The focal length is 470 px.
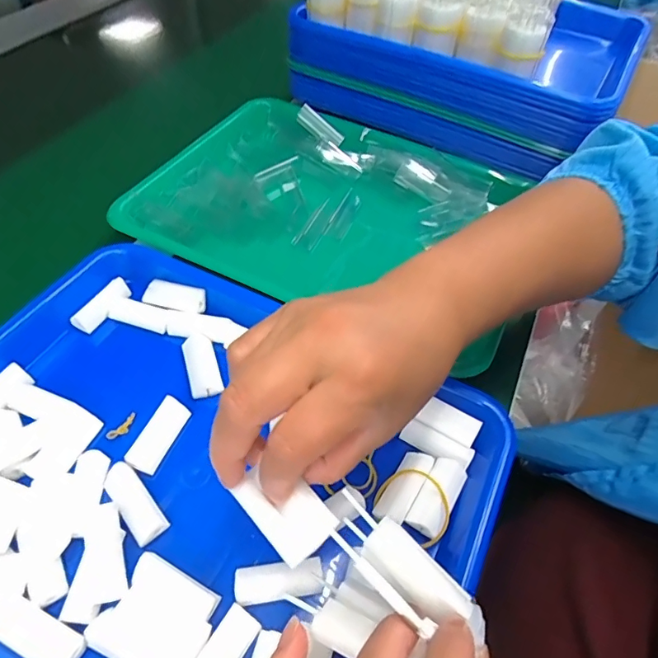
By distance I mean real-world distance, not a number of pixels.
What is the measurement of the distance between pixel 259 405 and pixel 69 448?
177mm

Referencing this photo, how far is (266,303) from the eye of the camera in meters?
0.35

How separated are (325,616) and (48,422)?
208 millimetres

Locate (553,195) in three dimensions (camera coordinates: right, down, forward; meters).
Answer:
(0.137, -0.081, 0.286)

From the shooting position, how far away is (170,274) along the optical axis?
1.191 feet

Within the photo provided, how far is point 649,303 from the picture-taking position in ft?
0.95

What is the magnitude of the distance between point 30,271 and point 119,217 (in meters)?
1.19

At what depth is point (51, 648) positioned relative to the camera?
22.1 cm

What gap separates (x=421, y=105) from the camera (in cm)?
45.7

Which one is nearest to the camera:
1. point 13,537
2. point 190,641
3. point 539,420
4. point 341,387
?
point 341,387

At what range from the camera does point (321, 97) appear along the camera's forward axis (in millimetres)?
501

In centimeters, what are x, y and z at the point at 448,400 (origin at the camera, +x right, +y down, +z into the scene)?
(7.8, 4.6, 30.6)

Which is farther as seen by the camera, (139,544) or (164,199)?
(164,199)

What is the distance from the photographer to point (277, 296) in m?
0.35

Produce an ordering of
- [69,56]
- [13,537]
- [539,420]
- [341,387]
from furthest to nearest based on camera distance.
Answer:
1. [69,56]
2. [539,420]
3. [13,537]
4. [341,387]

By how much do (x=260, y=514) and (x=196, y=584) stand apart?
0.08 m

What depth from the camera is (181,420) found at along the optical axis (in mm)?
304

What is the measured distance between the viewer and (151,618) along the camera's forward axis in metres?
0.23

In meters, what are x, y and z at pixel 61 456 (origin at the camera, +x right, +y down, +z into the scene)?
(-0.160, 0.076, 0.281)

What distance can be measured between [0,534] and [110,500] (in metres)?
0.05

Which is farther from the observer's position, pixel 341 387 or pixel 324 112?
pixel 324 112

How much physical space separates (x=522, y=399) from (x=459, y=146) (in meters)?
0.64

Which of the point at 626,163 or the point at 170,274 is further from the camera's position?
the point at 170,274
